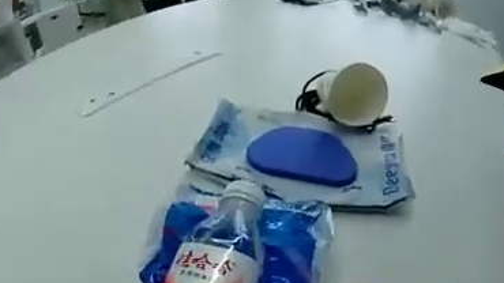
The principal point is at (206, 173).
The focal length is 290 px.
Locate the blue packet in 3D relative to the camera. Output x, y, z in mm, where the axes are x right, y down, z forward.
(41, 64, 187)
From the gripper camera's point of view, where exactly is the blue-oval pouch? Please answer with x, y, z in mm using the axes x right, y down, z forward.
(79, -19, 276)
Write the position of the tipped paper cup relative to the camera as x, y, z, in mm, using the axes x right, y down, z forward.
(139, -91, 279)
